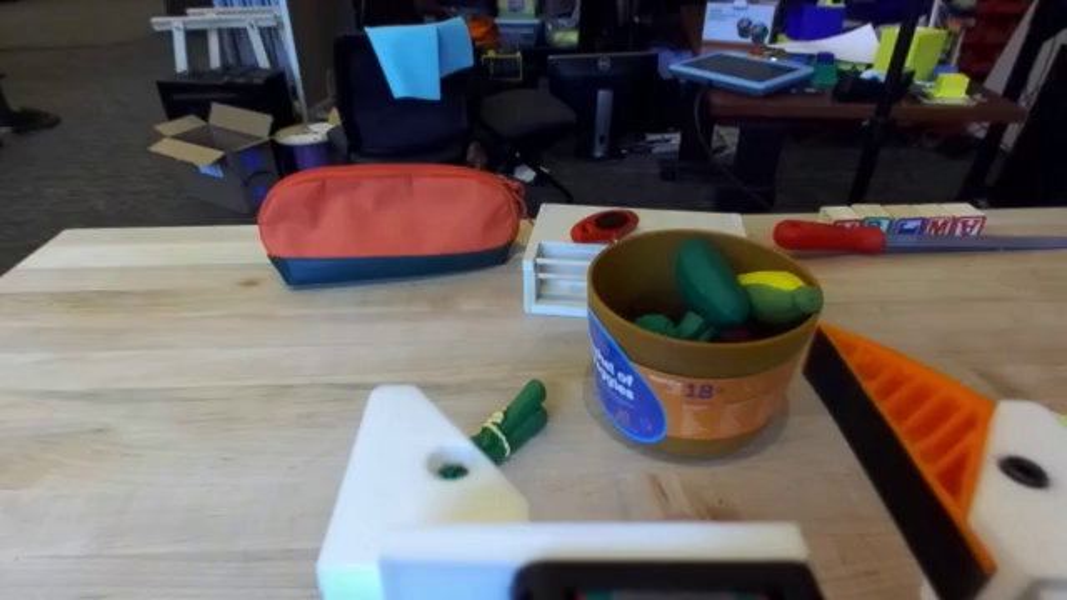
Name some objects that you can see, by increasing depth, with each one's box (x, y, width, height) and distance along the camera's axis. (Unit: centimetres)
- brown plastic bucket: [589, 230, 230, 227], 34.5 cm
- green toy cucumber: [744, 283, 80, 42], 35.4 cm
- green toy cucumber: [677, 238, 75, 90], 36.8 cm
- white wooden crate: [523, 205, 222, 112], 51.7 cm
- red pencil case: [258, 165, 267, 122], 54.1 cm
- alphabet block: [919, 205, 36, 32], 60.0 cm
- alphabet block: [940, 203, 47, 34], 60.0 cm
- alphabet block: [884, 205, 41, 30], 60.1 cm
- alphabet block: [819, 207, 43, 21], 60.2 cm
- blue tablet: [670, 52, 144, 43], 153.9 cm
- blue cloth: [365, 18, 108, 82], 177.6 cm
- black office chair: [332, 33, 140, 132], 203.6 cm
- black office chair: [478, 88, 99, 115], 247.2 cm
- cardboard box: [148, 103, 130, 109], 273.1 cm

